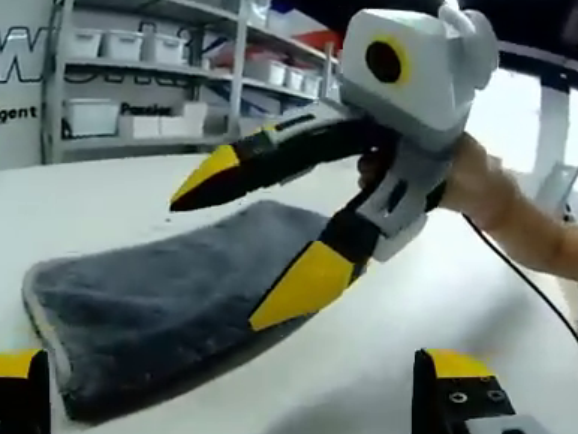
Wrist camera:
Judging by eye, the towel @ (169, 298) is 0.7 feet from the camera.
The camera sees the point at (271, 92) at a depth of 11.9 feet.
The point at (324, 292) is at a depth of 0.5 feet.
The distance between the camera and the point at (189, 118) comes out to 8.2 feet.
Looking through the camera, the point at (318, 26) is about 14.6 feet away.
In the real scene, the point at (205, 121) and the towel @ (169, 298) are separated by 9.6 feet, point to point.
